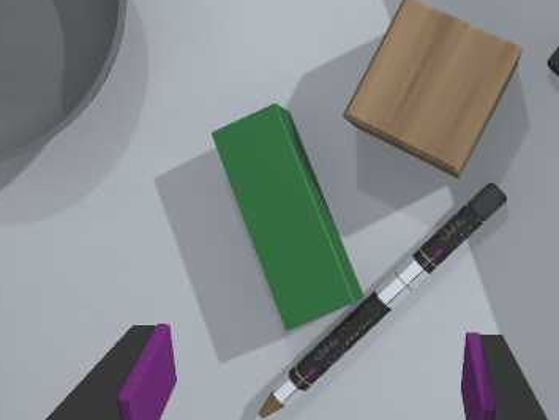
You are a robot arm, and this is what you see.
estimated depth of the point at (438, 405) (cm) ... 22
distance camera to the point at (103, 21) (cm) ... 26
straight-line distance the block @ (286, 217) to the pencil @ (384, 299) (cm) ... 5
